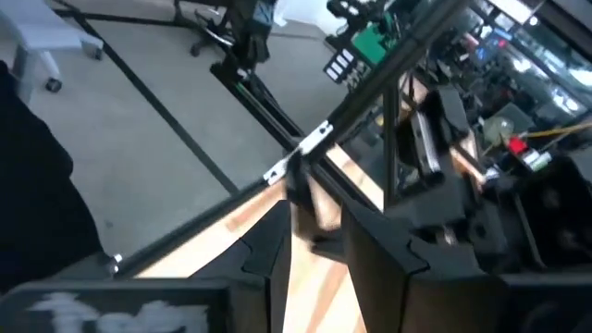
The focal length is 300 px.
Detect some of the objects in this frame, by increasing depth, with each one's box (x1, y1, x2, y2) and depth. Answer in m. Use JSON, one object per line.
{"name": "black metal frame", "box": [57, 0, 469, 278], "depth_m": 0.444}
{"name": "white rolling chair", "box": [0, 0, 104, 104], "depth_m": 0.539}
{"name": "green board", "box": [352, 24, 387, 66], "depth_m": 1.610}
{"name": "red object", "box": [508, 137, 528, 155], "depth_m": 3.334}

